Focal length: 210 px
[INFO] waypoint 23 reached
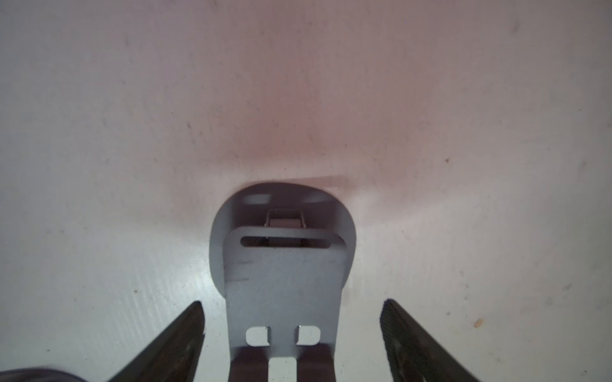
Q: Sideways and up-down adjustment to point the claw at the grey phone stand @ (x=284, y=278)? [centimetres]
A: 0.6 left, 0.4 up
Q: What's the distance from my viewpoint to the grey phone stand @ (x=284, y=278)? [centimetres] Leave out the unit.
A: 10.7
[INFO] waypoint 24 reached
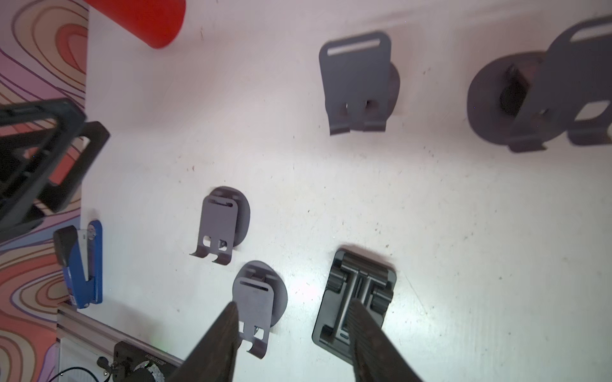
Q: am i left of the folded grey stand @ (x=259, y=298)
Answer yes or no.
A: no
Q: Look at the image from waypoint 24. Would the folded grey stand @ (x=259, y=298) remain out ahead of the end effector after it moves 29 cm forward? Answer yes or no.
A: no
